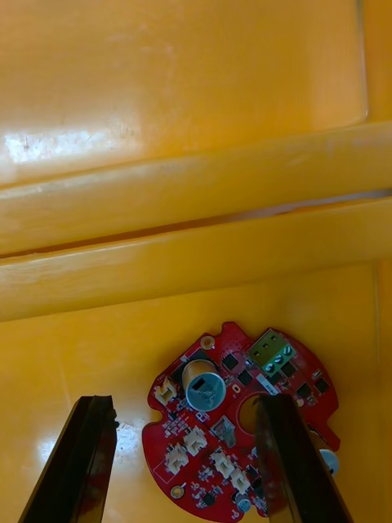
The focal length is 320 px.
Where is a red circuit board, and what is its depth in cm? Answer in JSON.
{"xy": [199, 476], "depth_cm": 14.2}
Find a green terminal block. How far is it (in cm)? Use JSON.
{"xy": [271, 351], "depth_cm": 13.6}
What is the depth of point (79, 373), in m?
0.15
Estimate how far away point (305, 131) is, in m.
0.13
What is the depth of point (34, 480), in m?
0.16
